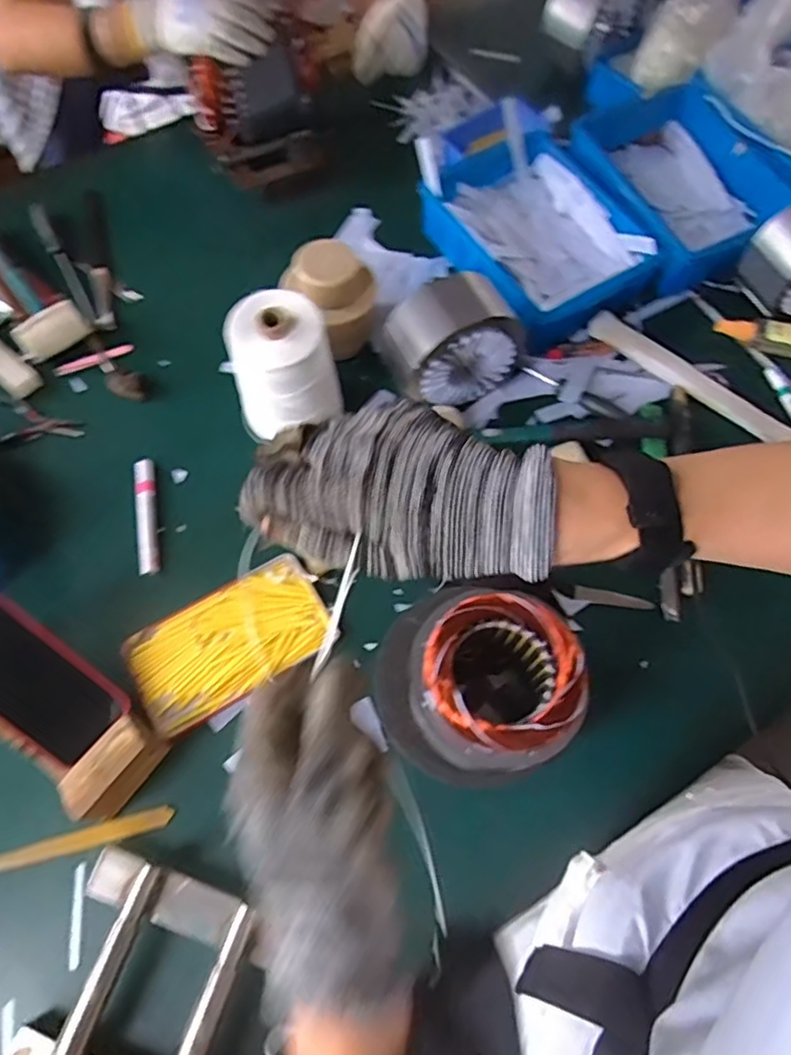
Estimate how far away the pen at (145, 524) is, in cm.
71.4
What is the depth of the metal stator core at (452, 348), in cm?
73.7
